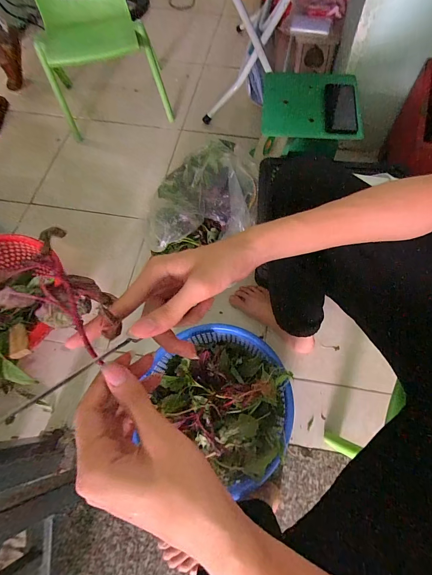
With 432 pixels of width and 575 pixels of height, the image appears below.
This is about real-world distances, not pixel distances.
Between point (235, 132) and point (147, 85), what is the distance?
1.353 ft

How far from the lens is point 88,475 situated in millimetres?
204

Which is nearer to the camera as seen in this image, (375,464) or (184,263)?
(184,263)

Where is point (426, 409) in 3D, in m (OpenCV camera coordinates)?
(0.290, 0.166, 0.392)

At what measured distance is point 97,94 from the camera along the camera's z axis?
123.5 cm

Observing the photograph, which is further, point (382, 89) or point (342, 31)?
point (342, 31)

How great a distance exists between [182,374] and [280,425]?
0.230 meters

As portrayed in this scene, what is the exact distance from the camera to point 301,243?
299 mm

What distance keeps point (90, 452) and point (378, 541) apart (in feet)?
1.092

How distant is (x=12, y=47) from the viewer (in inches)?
49.42

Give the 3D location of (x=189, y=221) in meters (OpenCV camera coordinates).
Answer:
(-0.062, -0.171, 0.758)

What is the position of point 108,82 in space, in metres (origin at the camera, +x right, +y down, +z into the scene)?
(-0.420, -0.828, 1.194)

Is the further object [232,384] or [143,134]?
[143,134]

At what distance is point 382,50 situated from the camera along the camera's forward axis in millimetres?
768

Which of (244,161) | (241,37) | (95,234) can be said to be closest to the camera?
(244,161)

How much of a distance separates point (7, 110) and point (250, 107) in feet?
3.212

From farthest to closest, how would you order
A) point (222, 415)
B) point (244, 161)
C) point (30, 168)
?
point (30, 168)
point (244, 161)
point (222, 415)

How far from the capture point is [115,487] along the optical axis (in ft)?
0.653

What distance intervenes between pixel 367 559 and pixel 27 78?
5.982 ft

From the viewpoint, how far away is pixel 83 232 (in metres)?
0.969

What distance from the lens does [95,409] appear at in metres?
0.232

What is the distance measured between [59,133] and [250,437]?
1231 millimetres

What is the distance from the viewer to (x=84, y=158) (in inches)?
42.90
